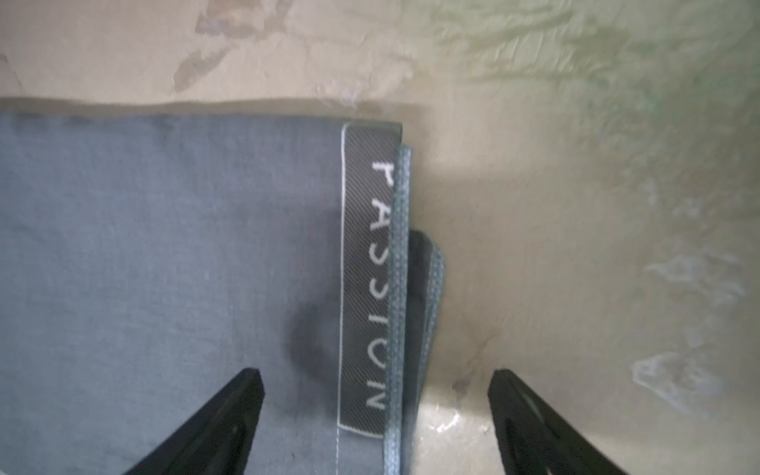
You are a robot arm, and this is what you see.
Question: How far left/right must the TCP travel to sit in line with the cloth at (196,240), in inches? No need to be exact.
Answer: Best guess: 3 inches left.

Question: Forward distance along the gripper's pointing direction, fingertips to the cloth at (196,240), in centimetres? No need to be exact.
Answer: Estimated 4 centimetres.

